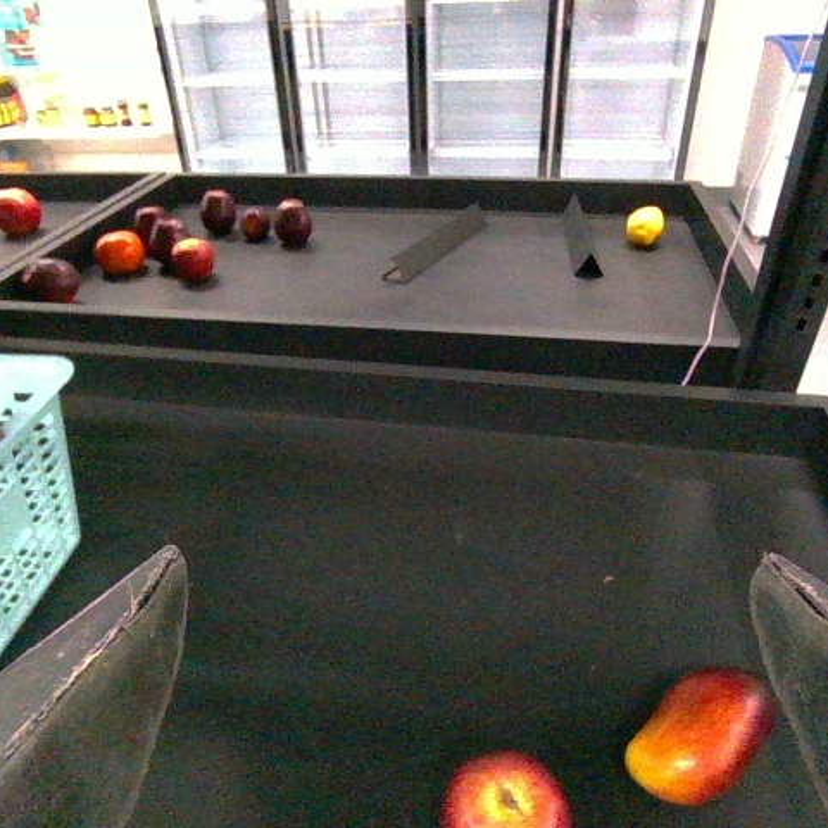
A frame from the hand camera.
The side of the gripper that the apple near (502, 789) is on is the right.
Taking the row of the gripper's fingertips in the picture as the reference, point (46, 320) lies above it.
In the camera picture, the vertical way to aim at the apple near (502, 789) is down.
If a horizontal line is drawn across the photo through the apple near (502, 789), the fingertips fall above it.
